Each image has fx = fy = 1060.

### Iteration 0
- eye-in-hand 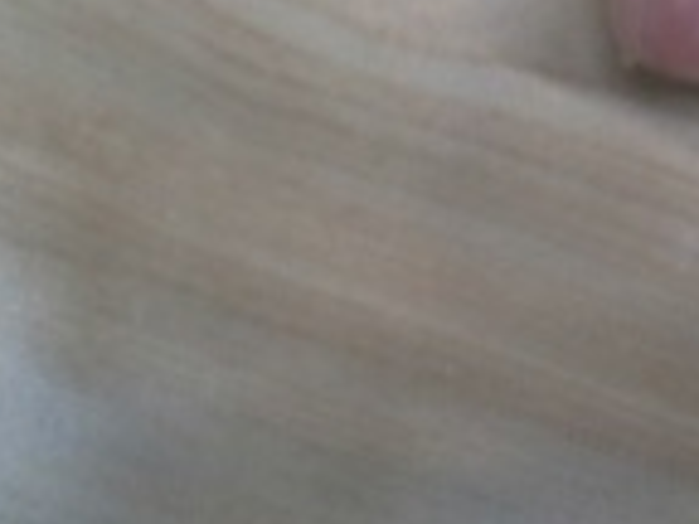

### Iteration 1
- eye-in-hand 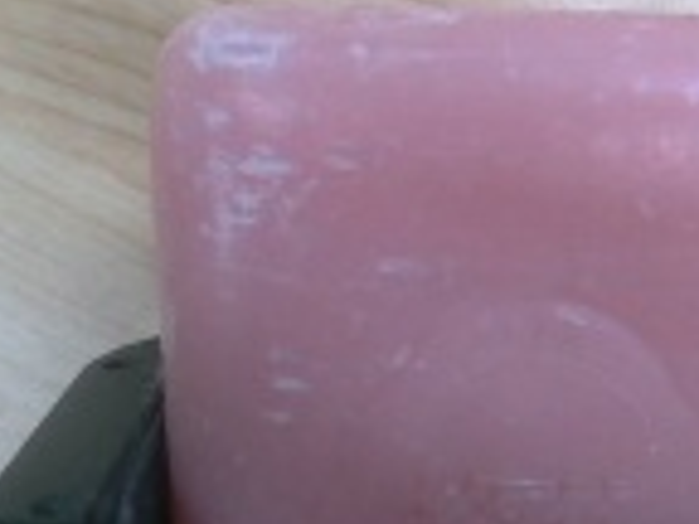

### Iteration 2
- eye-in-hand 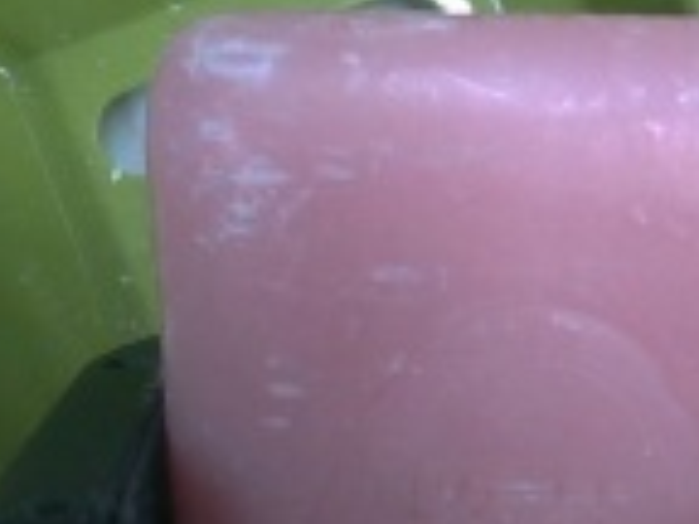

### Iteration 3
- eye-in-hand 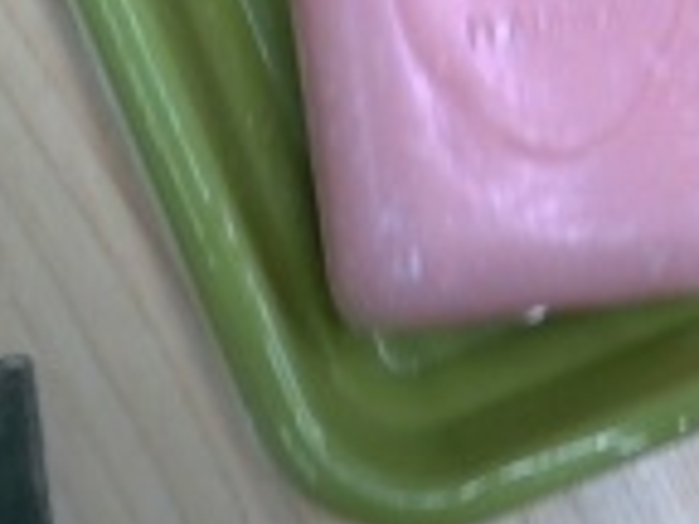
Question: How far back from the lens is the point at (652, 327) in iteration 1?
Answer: ~6.2 cm

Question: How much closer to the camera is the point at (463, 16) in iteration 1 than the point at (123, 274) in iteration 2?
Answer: 6.4 cm

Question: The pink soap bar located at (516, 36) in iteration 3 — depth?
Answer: ~11.6 cm

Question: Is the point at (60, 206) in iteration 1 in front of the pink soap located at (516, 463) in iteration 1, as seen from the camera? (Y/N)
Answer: N

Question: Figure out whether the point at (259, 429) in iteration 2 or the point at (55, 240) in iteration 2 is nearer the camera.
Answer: The point at (259, 429) in iteration 2

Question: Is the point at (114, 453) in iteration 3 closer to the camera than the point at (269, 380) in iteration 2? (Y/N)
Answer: N

